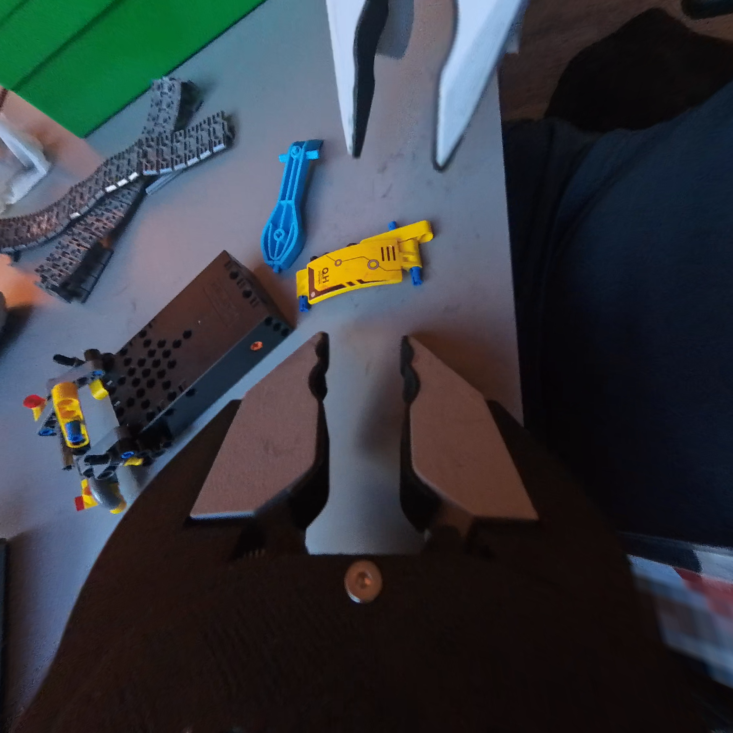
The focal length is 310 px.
- Checking: how far is the grey tabletop at <222, 206> from my camera right now?
A: 403 mm
B: 223 mm
- B
- Checking: how far is point <201, 592> from my camera right now?
A: 49 mm
B: 70 mm
- A
- Checking: how far is point <10, 364> from my camera right now?
A: 136 mm
B: 889 mm
C: 476 mm
D: 255 mm
- D
